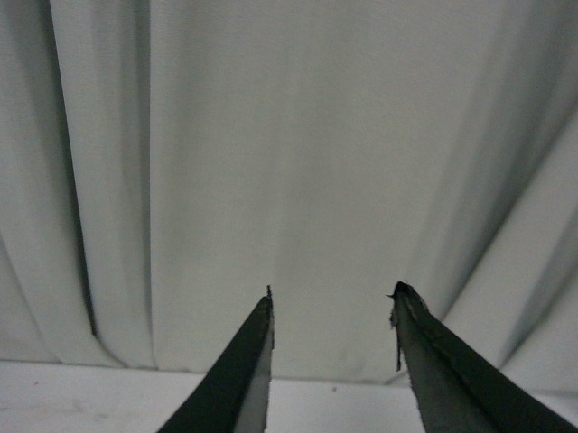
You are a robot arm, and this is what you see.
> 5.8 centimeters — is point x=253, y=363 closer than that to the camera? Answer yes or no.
No.
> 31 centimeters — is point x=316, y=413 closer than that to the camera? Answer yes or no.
No.
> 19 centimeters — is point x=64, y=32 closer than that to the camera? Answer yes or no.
No.
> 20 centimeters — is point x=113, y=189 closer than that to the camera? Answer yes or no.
No.
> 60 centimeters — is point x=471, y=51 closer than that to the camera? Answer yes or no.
Yes.
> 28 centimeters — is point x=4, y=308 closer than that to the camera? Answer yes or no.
No.
